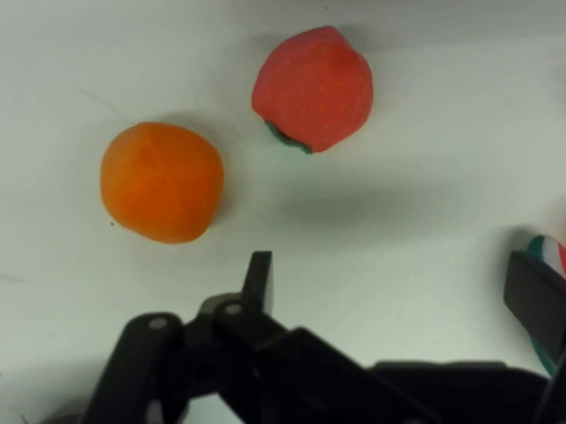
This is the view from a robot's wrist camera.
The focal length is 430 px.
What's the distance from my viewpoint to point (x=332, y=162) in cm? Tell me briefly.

Approximately 22.9 centimetres.

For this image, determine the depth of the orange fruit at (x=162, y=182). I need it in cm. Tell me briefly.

Somewhere near 19.1 centimetres.

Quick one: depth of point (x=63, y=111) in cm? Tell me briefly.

The camera is 23.3 centimetres from point (x=63, y=111).

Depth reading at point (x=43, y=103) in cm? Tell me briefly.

23.3 centimetres from the camera.

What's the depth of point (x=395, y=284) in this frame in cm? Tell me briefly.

The camera is 23.2 centimetres from point (x=395, y=284).

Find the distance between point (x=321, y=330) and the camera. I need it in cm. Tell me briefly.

Looks like 23.5 centimetres.

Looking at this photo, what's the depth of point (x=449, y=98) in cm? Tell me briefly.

Roughly 22.5 centimetres.

